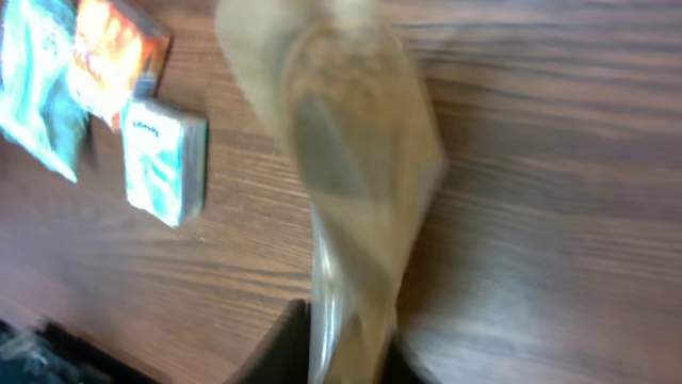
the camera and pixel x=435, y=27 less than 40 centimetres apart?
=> Yes
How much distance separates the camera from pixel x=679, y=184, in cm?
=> 13.3 centimetres
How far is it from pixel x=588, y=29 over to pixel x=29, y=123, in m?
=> 0.355 metres
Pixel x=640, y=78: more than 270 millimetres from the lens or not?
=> No
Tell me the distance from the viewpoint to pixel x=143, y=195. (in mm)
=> 238 millimetres
